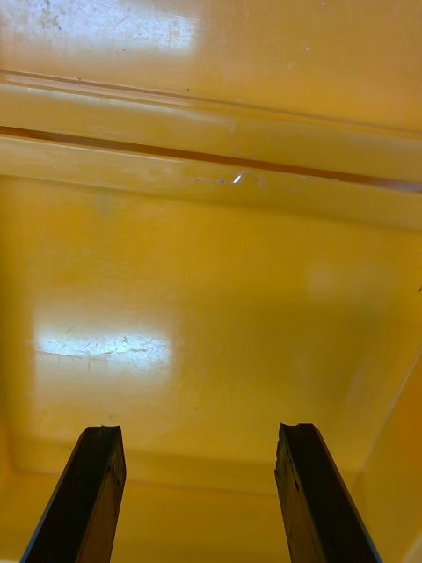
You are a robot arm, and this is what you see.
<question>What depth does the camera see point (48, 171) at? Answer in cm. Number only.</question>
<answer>13.2</answer>
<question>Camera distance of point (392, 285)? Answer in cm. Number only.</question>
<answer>22.1</answer>
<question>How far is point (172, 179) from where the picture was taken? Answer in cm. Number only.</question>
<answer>13.3</answer>
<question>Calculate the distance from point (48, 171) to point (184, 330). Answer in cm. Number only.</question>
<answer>13.9</answer>
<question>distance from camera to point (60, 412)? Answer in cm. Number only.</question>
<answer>27.1</answer>
